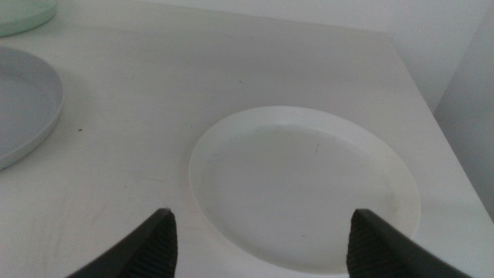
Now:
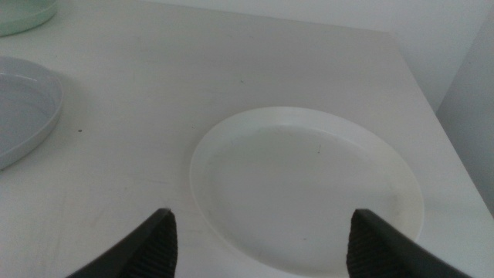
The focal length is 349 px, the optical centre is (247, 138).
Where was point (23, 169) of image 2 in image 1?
[25, 168]
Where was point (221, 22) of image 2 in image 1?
[220, 22]
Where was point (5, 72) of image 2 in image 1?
[6, 72]
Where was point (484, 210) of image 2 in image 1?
[480, 208]
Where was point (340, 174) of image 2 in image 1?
[337, 173]
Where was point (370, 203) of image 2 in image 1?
[368, 202]
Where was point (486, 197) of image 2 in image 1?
[484, 196]
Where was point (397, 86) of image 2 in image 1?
[396, 86]
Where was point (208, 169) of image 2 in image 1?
[208, 168]
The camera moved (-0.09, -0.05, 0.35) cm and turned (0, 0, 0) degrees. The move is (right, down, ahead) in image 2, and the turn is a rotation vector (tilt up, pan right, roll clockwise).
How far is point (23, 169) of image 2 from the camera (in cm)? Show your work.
Match in image 1: (25, 168)
Lens distortion: small
Without the rotation = (25, 168) rotated by (0, 0, 0) degrees = (25, 168)
Disparity in x = 25 - 23 = 2 px, too small to triangulate
Depth by eye ~ 28.8 cm
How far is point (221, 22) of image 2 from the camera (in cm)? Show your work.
Match in image 1: (220, 22)
Lens distortion: small
Without the rotation = (220, 22) rotated by (0, 0, 0) degrees = (220, 22)
Disparity in x = 220 - 221 = -1 px, too small to triangulate
Depth by eye ~ 56.8 cm
